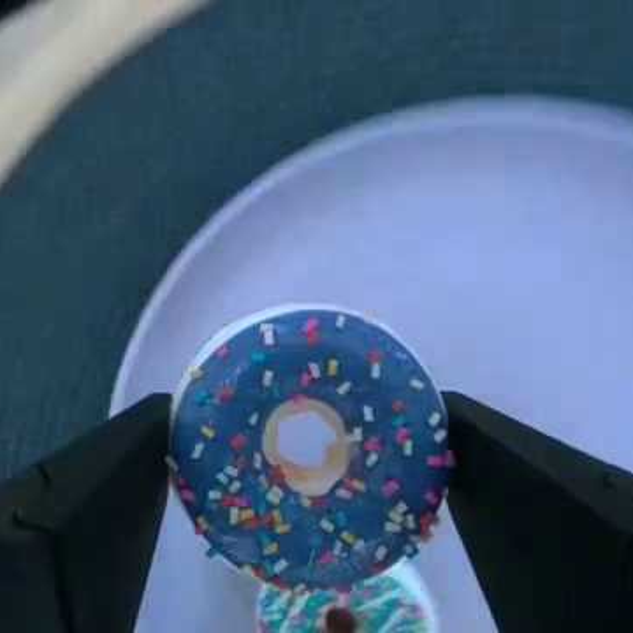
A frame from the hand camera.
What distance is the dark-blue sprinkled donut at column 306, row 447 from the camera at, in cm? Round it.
10 centimeters.
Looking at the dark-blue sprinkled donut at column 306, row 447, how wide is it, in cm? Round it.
5 centimeters.
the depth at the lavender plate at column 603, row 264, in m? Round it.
0.16 meters.
